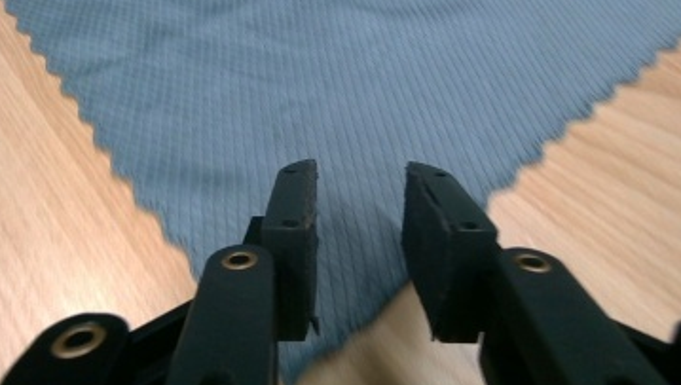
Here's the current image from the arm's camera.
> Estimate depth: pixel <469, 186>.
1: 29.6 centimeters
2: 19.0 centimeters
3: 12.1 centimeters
3: 12.1 centimeters
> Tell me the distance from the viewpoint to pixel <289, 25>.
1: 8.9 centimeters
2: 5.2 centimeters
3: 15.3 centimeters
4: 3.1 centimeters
3: 15.3 centimeters
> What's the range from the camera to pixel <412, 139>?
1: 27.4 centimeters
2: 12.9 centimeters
2: 12.9 centimeters
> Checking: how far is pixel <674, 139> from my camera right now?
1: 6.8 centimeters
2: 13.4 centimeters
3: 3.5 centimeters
2: 13.4 centimeters
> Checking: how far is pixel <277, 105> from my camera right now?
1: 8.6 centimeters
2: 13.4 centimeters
2: 13.4 centimeters
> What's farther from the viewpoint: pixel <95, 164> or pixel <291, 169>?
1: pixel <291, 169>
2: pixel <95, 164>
2: pixel <95, 164>
